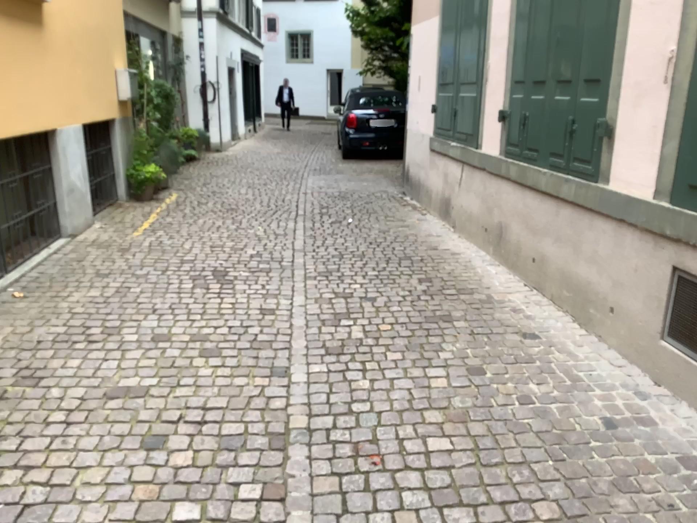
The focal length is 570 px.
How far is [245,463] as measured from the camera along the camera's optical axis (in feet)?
7.50

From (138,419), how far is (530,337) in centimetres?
220

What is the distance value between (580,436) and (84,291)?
3.39 metres

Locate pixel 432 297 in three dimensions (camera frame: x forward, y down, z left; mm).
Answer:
(4074, 251, -645)

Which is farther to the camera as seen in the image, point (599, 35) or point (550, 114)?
point (550, 114)

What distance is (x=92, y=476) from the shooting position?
217 cm

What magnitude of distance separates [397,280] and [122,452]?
8.42ft

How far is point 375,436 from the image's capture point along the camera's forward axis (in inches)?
97.0

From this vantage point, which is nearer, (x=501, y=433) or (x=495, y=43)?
(x=501, y=433)

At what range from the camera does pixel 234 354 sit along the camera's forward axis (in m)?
3.21

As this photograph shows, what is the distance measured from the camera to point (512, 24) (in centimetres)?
446

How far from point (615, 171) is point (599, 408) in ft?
4.32

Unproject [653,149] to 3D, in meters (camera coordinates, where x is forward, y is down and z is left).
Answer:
(2.81, -0.55, -1.53)

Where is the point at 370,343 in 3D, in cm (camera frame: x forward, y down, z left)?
(334, 48, -16)

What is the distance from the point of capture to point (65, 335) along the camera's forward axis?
11.0 ft

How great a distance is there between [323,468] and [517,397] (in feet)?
3.40

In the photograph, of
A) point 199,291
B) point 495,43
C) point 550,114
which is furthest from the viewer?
point 495,43

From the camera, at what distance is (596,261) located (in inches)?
131

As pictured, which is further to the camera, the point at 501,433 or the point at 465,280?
the point at 465,280

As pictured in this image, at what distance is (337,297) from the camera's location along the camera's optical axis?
13.4 ft

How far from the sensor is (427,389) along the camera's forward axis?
2.82 meters

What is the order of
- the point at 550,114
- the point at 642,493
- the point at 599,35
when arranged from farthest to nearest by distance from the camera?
the point at 550,114, the point at 599,35, the point at 642,493

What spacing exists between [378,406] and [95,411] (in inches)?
51.3
